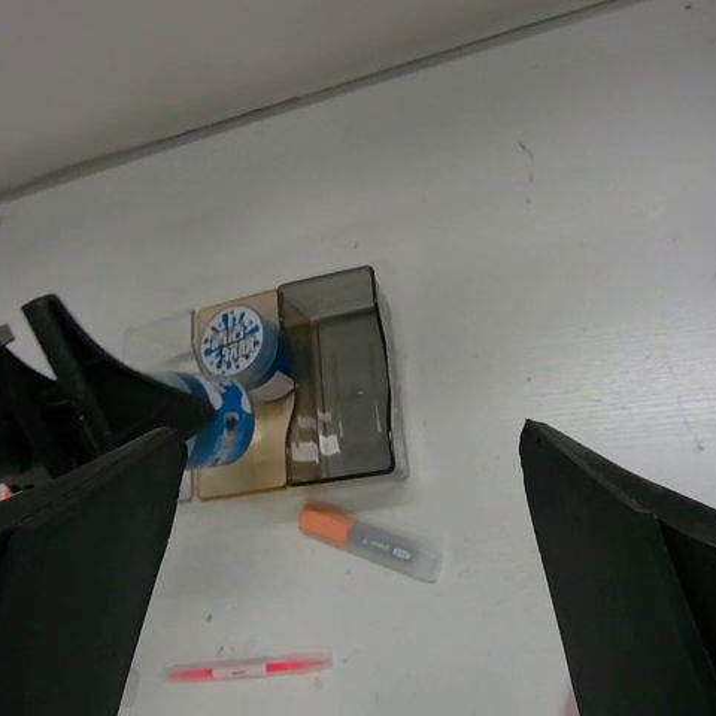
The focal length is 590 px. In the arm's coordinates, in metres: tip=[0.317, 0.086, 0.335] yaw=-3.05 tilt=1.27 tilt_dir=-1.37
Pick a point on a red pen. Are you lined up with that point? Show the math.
Red pen: pixel (313, 663)
Spot straight below the gripper: (519, 535)
Error right in the image ≈ -0.162 m
Error up in the image ≈ -0.087 m
Image right, in the arm's axes = (cos(yaw), sin(yaw)) = (cos(-3.05), sin(-3.05)) = (-0.996, -0.091)
Image up, in the arm's axes = (-sin(yaw), cos(yaw)) = (0.091, -0.996)
Move = error right × image right + error up × image up = -0.162 × (-0.996, -0.091) + (-0.087) × (0.091, -0.996) = (0.153, 0.101) m
New position = tip + move = (0.317, 0.086) + (0.153, 0.101) = (0.470, 0.187) m
Distance to move = √(0.153² + 0.101²) = 0.183 m
Lined up (within 0.02 m)? 0.183 ≥ 0.02, so no
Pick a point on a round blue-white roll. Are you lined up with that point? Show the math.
Round blue-white roll: pixel (240, 346)
Spot straight below the gripper: (519, 535)
Error right in the image ≈ -0.189 m
Error up in the image ≈ 0.144 m
Image right, in the arm's axes = (cos(yaw), sin(yaw)) = (cos(-3.05), sin(-3.05)) = (-0.996, -0.091)
Image up, in the arm's axes = (-sin(yaw), cos(yaw)) = (0.091, -0.996)
Move = error right × image right + error up × image up = -0.189 × (-0.996, -0.091) + 0.144 × (0.091, -0.996) = (0.201, -0.126) m
New position = tip + move = (0.317, 0.086) + (0.201, -0.126) = (0.518, -0.040) m
Distance to move = √(0.201² + (-0.126)²) = 0.237 m
Lined up (within 0.02 m)? 0.237 ≥ 0.02, so no
